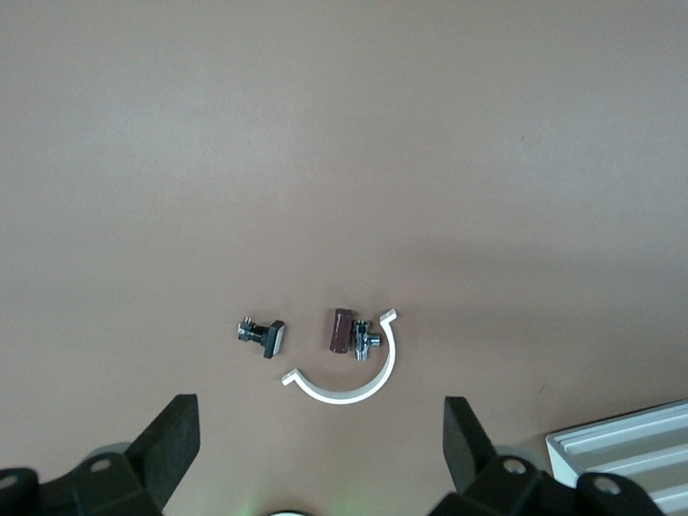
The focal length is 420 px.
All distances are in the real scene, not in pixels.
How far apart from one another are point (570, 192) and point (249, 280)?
0.482 metres

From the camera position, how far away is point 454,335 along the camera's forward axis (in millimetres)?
633

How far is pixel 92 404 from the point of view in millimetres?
641

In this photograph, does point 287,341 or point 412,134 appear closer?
point 412,134

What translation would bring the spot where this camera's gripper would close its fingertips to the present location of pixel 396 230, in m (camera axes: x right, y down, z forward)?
(0.081, -0.109, 0.439)

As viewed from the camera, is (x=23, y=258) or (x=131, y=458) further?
(x=23, y=258)

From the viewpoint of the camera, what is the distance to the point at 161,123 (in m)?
0.570

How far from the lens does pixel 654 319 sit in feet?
2.088

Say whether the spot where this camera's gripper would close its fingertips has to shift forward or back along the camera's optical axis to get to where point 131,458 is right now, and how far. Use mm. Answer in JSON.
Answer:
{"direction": "back", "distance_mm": 50}

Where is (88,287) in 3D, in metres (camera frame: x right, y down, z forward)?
(-0.382, 0.037, 0.610)

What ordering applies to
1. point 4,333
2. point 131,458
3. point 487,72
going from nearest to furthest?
point 131,458 < point 487,72 < point 4,333

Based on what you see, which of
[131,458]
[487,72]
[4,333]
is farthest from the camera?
[4,333]

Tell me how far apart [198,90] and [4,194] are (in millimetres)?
313

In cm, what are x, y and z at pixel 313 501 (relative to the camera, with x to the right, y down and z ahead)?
(-5.6, 39.1, 67.8)

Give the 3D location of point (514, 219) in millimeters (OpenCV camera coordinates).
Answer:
(242, -62, 603)

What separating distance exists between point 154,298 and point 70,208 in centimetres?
17.2

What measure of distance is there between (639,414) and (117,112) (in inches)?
35.47

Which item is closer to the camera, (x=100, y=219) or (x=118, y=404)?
(x=100, y=219)

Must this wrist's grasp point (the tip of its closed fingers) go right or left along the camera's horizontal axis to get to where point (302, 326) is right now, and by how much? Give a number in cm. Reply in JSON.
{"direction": "left", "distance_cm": 5.7}

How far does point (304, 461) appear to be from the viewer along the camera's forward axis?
666 millimetres

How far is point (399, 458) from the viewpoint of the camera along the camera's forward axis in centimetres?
66.7

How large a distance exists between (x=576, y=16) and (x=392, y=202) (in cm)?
34.8

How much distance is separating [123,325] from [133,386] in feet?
0.324

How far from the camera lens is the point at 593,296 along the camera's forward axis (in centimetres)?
62.7

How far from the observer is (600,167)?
1.942ft

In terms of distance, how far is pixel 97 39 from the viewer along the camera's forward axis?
0.550 meters

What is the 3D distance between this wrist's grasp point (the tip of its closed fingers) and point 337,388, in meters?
0.499
